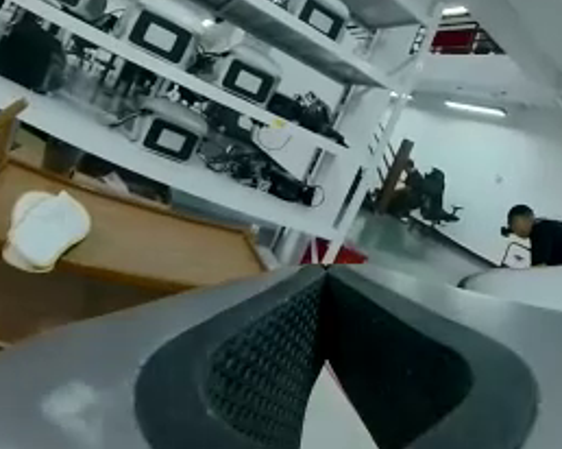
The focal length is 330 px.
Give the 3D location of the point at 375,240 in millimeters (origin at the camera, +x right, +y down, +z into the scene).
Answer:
(1378, 279, 4890)

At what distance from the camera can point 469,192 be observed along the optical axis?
477.4cm

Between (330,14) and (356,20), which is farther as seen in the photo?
(356,20)

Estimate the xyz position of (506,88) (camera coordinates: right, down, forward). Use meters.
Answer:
(3.306, -1.785, 3.867)

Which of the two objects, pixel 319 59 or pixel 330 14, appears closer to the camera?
pixel 330 14

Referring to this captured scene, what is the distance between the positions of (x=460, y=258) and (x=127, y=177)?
4.769 meters

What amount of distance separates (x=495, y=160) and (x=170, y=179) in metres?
4.897

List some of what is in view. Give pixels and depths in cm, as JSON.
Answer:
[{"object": "slippers", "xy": [49, 229], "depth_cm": 51.7}]

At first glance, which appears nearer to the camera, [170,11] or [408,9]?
[170,11]

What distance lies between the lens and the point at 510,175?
4.225 metres

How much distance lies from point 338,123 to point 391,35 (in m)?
0.690

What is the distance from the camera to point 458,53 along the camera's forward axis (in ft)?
13.301

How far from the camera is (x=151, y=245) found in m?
0.728

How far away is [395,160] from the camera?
4692 mm

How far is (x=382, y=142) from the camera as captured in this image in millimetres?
1608

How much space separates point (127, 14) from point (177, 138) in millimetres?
580

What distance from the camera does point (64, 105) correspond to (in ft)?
4.292

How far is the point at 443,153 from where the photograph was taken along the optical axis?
523.5cm
